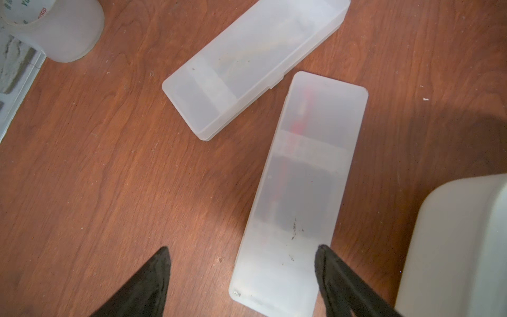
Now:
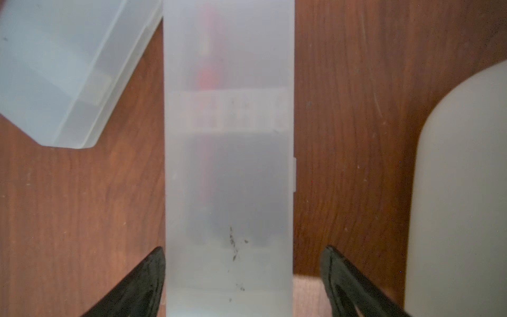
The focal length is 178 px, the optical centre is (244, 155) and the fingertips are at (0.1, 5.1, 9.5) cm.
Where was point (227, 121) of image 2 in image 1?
[307, 156]
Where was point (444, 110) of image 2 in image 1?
[438, 193]
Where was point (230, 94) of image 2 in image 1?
[312, 142]
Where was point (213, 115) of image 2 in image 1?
[299, 150]
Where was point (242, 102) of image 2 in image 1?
[318, 149]
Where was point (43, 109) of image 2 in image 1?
[198, 113]
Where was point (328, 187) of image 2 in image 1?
[356, 218]
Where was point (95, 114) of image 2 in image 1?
[221, 124]
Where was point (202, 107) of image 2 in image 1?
[294, 143]
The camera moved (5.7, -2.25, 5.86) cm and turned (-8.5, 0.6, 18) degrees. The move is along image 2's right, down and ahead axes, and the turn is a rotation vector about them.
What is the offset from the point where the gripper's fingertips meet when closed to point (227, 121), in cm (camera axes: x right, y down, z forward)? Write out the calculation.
Same point in image 1: (307, 156)
Lens distortion: small
Corrected for the turn = (307, 156) rotated by (8.5, -0.6, -18) degrees = (299, 110)
Shift in x = 299 - 227 = 72 px
Pixels from centre = 299 - 244 = 55 px
Depth = (focal length × move right - pixels from centre × move ahead) / shift = (178 × 5.7 - 55 × 5.86) / 72 = (1014.6 - 322.3) / 72 = 692.3 / 72 = 9.6 cm
Right of the camera = (x - centre x) × depth / focal length = (227 - 244) × 9.6 / 178 = -0.9 cm
Down from the camera = (y - centre y) × depth / focal length = (121 - 155) × 9.6 / 178 = -1.8 cm
Offset = (right, down, depth) - fingertips = (-0.9, -1.8, 9.6) - (0.1, 5.1, 9.5) = (-1.0, -6.9, 0.1) cm
Between the fingers? no
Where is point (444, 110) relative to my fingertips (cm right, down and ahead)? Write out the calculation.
Same point in image 1: (438, 193)
Lens distortion: small
Corrected for the turn = (438, 193) rotated by (8.5, -0.6, -18) degrees = (433, 106)
Shift in x = 433 - 444 = -11 px
Pixels from centre = 433 - 244 = 189 px
Depth = (focal length × move right - pixels from centre × move ahead) / shift = (178 × 5.7 - 189 × 5.86) / (-11) = (1014.6 - 1107.54) / (-11) = -92.94 / (-11) = 8.4 cm
Right of the camera = (x - centre x) × depth / focal length = (444 - 244) × 8.4 / 178 = 9.4 cm
Down from the camera = (y - centre y) × depth / focal length = (110 - 155) × 8.4 / 178 = -2.1 cm
Offset = (right, down, depth) - fingertips = (9.4, -2.1, 8.4) - (0.1, 5.1, 9.5) = (9.3, -7.2, -1.1) cm
Between the fingers? no
